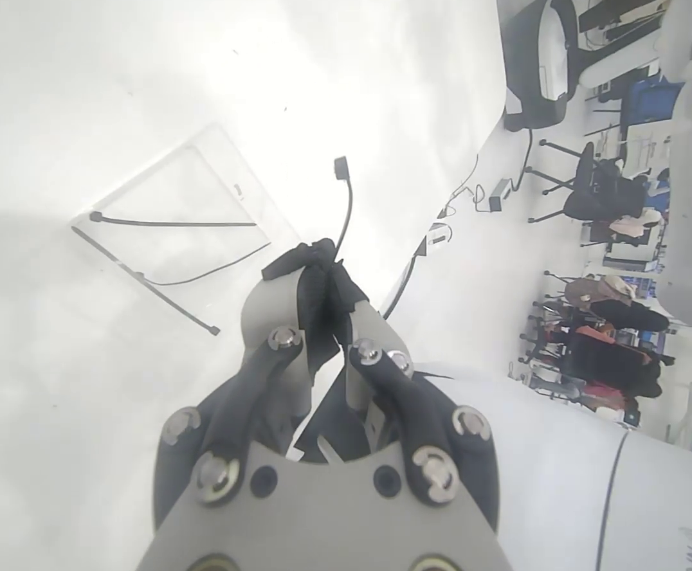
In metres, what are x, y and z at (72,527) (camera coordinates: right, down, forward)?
(-0.166, 0.146, 0.171)

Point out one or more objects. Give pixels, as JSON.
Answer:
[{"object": "clear tray", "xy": [146, 177]}, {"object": "zip tie", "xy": [350, 209]}]

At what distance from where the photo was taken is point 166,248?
0.590 feet

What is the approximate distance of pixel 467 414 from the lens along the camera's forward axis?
0.254 feet

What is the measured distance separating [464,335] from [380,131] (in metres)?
2.240

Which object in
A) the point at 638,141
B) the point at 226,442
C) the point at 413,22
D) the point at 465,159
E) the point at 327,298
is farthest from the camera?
the point at 638,141

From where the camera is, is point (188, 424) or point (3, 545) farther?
point (3, 545)

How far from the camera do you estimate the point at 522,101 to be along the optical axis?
1.830m

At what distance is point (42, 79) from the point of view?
13.0 cm

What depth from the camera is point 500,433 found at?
28.9cm

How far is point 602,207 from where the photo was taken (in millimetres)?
2603

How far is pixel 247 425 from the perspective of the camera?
70mm

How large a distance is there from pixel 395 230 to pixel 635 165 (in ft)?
16.564

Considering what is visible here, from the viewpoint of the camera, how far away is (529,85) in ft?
5.648

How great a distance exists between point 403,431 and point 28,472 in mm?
215

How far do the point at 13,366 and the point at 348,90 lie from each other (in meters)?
0.308

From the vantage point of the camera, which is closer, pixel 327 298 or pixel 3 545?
pixel 327 298

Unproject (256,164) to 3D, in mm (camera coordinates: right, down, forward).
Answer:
(-69, -93, 212)
